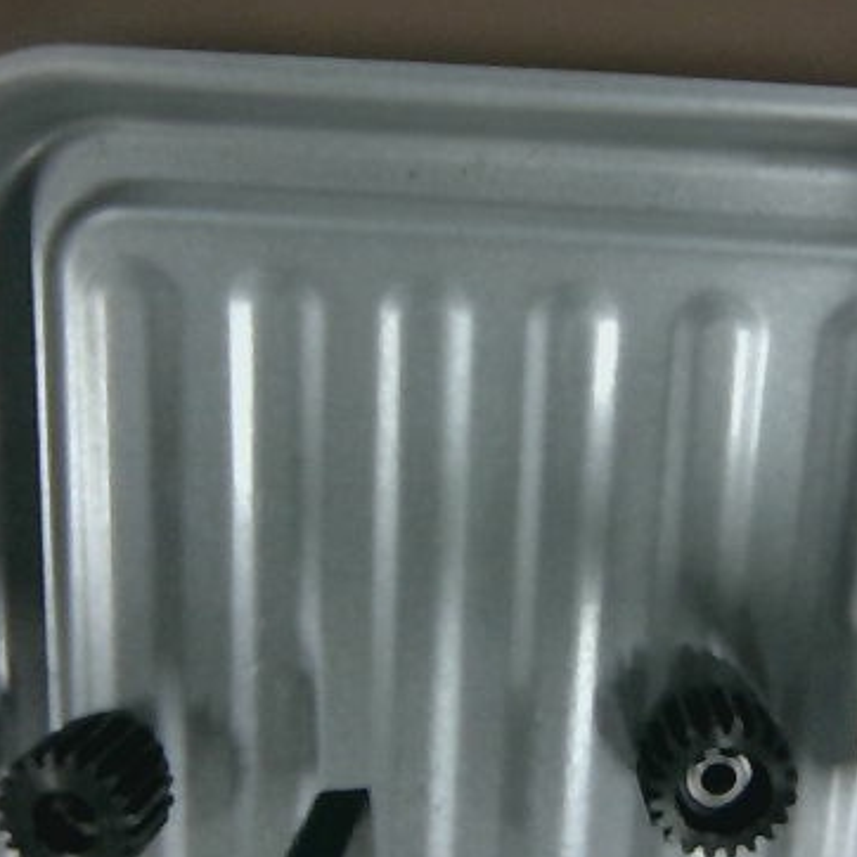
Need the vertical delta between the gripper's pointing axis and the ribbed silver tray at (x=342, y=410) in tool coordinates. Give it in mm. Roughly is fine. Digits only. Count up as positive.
61

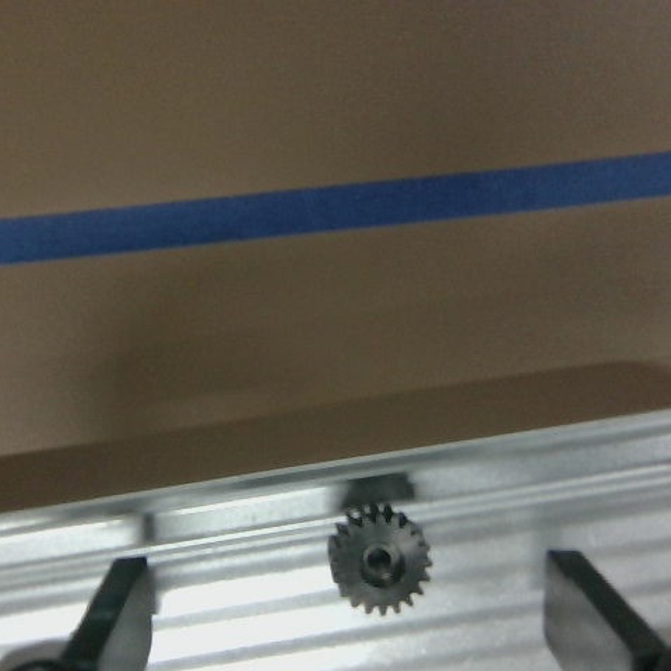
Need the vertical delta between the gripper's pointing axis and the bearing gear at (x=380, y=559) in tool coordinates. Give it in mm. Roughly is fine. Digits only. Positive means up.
12

